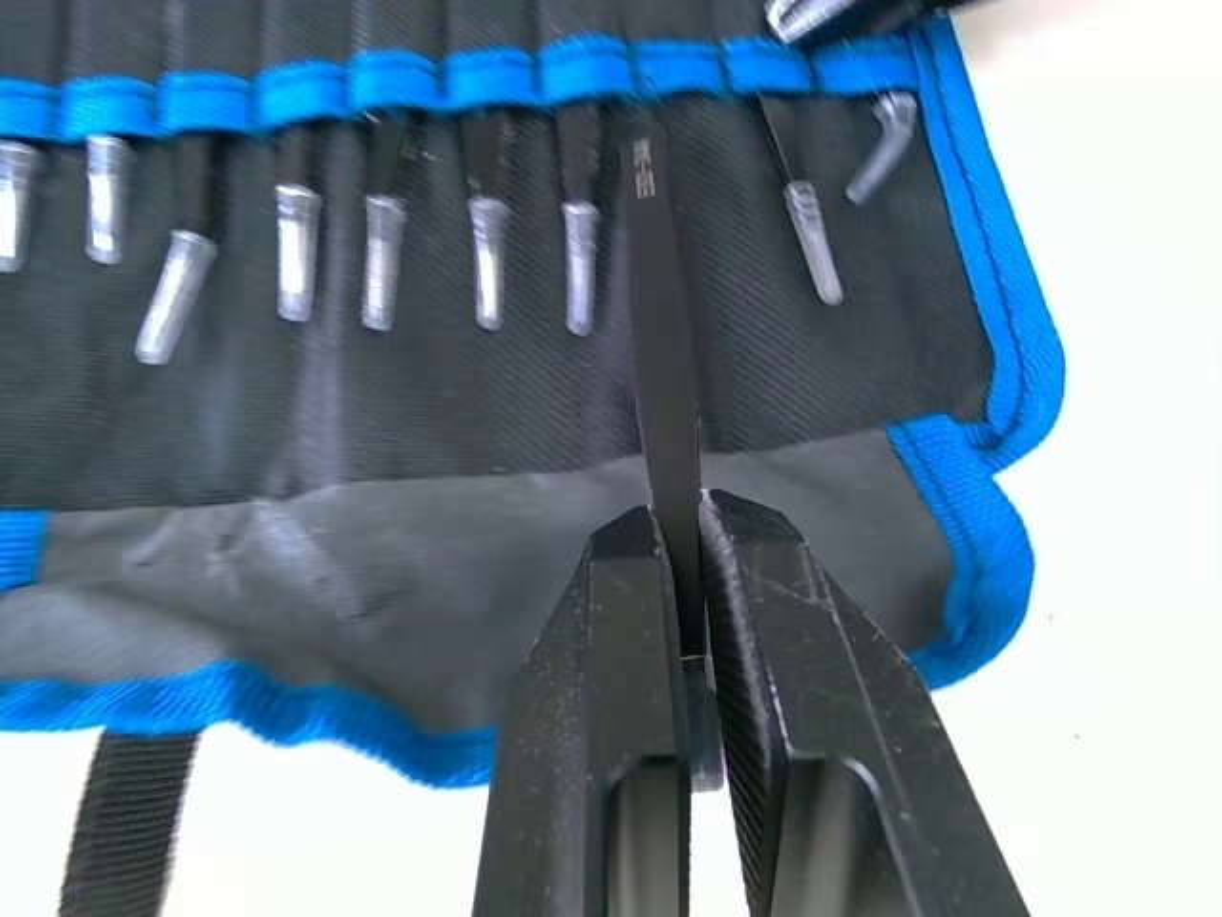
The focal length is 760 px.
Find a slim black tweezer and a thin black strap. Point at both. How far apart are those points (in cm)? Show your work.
Slim black tweezer: at (657, 344), depth ≈ 11.0 cm
Thin black strap: at (113, 841), depth ≈ 11.5 cm
Offset in the image plane ≈ 11.4 cm
Depth offset = 11.5 − 11.0 = 0.5 cm
Distance = √(offset in the image plane² + depth offset²) = √(11.4² + 0.5²) = 11.4 cm
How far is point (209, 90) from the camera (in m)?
0.142
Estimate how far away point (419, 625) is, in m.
0.116
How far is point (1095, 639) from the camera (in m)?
0.136
